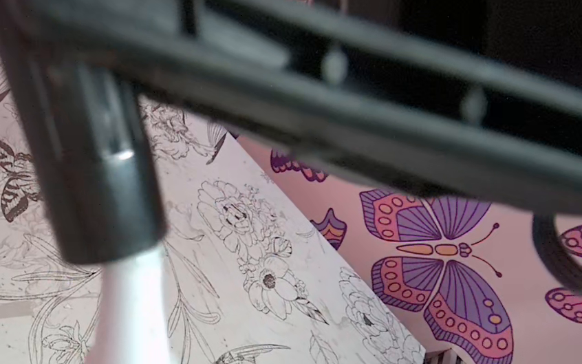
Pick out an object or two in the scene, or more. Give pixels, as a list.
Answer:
- black cap (108,174)

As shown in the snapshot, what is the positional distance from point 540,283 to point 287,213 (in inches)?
11.48

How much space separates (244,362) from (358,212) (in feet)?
1.107

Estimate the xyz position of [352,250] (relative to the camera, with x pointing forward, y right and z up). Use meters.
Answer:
(0.722, 0.077, -0.093)

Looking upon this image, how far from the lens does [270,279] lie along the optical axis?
518 mm

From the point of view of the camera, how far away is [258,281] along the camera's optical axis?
19.79 inches

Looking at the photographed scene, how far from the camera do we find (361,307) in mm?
622

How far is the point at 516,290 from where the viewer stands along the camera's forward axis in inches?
26.66

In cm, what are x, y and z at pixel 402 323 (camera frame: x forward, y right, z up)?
(72.6, 14.5, -18.8)

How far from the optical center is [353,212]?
708mm

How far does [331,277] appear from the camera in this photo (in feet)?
2.024

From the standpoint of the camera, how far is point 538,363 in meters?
0.689

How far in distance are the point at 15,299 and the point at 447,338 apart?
59.3 cm

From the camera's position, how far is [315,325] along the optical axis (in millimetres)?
529

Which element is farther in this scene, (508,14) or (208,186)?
(208,186)

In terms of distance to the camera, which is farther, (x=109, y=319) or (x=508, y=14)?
(x=508, y=14)

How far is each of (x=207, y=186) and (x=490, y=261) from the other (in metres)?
0.359

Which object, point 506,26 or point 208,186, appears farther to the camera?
point 208,186
